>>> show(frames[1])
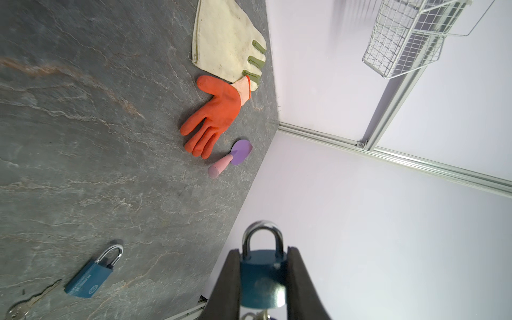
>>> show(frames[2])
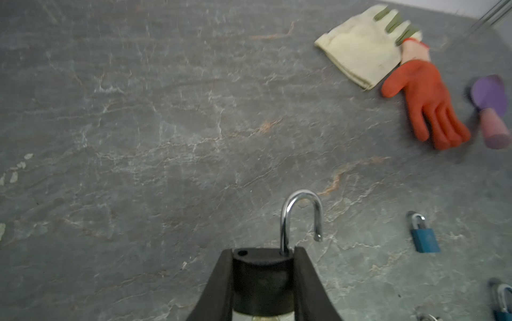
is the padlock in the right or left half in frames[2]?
right
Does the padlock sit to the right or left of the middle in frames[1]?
left
